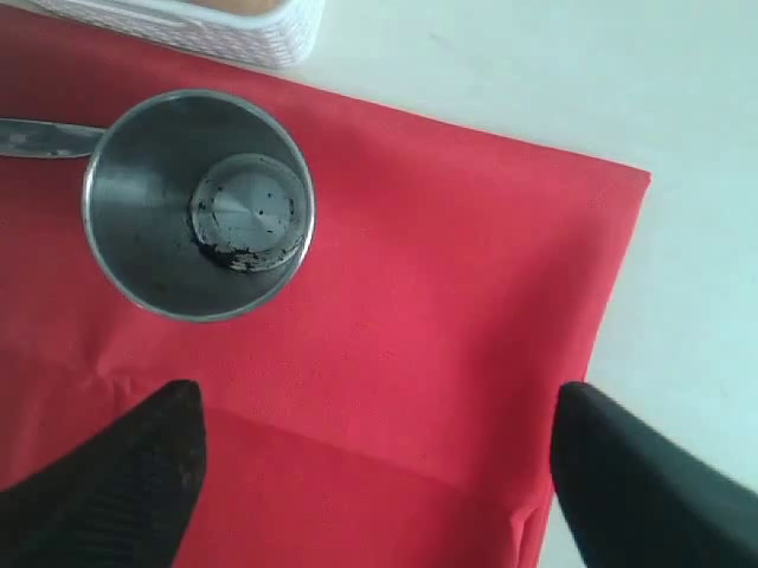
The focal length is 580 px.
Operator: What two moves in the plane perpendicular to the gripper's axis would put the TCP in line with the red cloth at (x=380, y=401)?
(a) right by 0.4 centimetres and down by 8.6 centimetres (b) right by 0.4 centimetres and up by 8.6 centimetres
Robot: a
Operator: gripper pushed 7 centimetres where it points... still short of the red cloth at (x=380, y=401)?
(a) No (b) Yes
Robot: b
